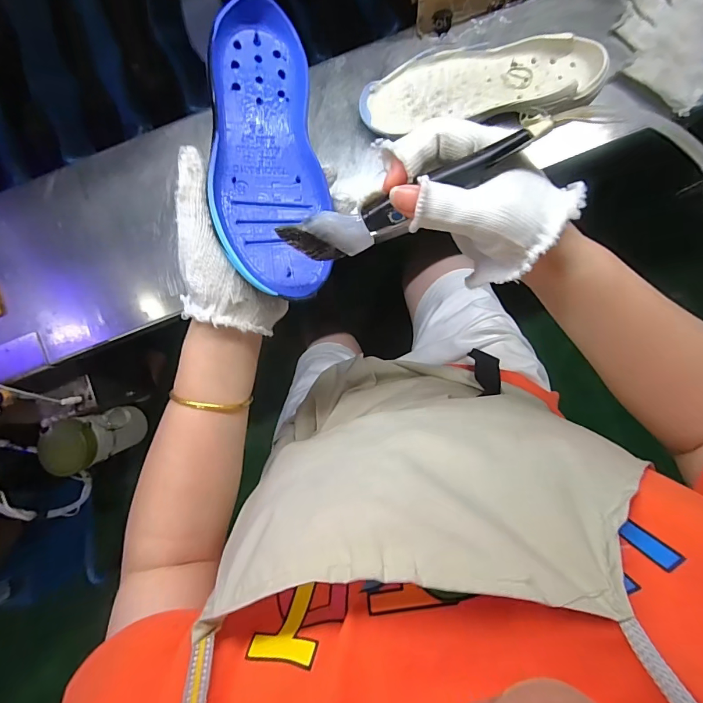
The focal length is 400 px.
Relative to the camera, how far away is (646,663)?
145 millimetres

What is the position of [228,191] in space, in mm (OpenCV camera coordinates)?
(-87, -116, 283)

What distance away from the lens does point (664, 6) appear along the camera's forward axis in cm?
45.5

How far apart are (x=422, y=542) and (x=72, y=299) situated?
56.9cm

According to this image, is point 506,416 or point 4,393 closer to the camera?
point 506,416

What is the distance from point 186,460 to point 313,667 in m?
0.169

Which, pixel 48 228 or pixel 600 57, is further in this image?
pixel 48 228

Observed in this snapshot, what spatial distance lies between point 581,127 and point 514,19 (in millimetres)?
168

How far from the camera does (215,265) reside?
28.1 cm

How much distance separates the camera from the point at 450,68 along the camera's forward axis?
470mm

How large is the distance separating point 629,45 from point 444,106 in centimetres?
24.1

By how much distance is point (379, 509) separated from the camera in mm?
191

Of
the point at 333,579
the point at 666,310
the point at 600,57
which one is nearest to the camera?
the point at 333,579

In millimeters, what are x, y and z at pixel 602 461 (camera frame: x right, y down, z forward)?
(141, 61, 226)

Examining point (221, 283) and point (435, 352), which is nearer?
point (221, 283)

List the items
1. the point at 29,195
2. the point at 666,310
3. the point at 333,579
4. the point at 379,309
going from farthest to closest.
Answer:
the point at 379,309 → the point at 29,195 → the point at 666,310 → the point at 333,579

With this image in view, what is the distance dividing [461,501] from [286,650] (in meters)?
0.104

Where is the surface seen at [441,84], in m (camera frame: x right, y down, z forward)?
(0.113, -0.334, 0.474)

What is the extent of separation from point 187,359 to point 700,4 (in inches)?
27.82

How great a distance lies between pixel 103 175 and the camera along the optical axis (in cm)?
53.0

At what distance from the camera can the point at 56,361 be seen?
0.534 metres

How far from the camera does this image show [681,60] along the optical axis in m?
0.425

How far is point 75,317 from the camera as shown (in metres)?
0.547
